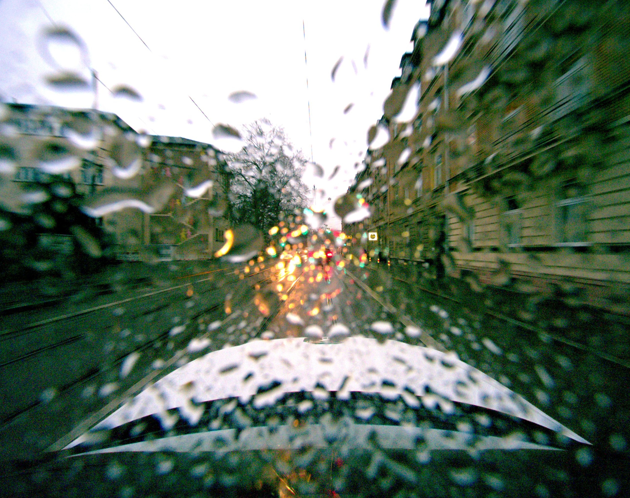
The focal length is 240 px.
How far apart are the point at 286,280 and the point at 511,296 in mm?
8462

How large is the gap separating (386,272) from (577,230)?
9.26 metres

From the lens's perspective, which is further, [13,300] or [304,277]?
[304,277]

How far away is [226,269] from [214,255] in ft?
37.4

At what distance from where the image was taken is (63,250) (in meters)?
12.2

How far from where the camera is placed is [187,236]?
28462 mm

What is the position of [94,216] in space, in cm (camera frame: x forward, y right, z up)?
(1421, -1358, 184)

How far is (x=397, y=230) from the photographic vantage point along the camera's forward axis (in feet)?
73.7

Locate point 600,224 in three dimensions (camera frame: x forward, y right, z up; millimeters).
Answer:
(5843, 6969, 574)

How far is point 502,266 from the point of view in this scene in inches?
357

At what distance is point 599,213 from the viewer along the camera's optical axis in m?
5.86

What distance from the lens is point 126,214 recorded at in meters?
24.6

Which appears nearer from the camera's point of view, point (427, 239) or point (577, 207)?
point (577, 207)

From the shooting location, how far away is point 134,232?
2347 cm

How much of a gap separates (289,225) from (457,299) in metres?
60.7

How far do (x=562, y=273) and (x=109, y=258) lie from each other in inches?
1222

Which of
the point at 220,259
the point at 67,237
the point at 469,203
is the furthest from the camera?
the point at 220,259

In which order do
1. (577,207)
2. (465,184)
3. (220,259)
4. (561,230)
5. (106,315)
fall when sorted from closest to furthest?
(577,207), (561,230), (465,184), (106,315), (220,259)

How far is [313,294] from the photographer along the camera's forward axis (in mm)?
8063

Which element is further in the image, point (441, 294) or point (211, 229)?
point (211, 229)

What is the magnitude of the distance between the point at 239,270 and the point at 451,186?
1441cm

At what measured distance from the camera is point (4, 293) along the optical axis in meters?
7.71

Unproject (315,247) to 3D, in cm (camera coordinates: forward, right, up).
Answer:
(2324, -41, -1)
